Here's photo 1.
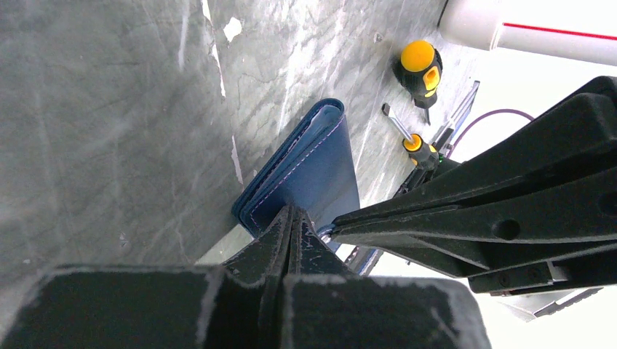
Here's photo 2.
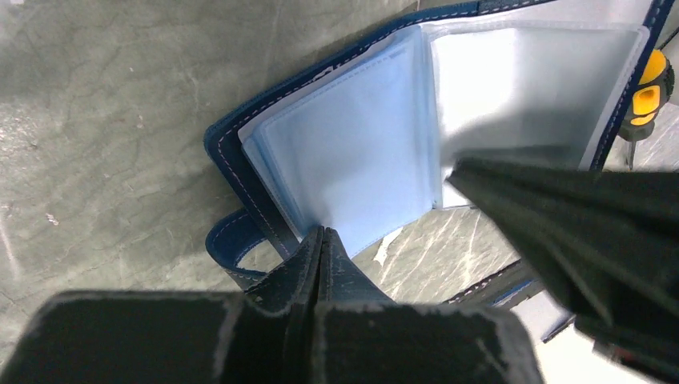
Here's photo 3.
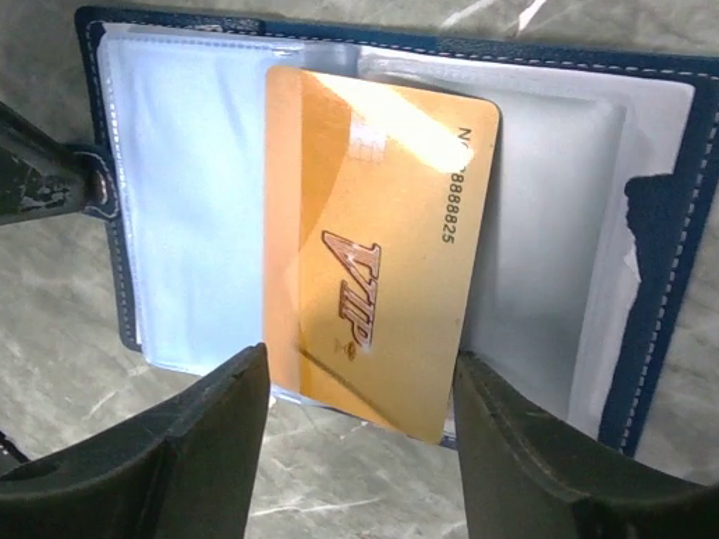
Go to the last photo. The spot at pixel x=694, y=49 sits 111 mm from the camera.
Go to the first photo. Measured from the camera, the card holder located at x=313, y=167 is 155 mm away.
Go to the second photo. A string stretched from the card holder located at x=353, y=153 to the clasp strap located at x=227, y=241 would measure 58 mm.
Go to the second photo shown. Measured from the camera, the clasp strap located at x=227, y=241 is 131 mm away.
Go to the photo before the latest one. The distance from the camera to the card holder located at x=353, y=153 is 129 mm.
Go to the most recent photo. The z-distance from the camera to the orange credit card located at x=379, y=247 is 143 mm.
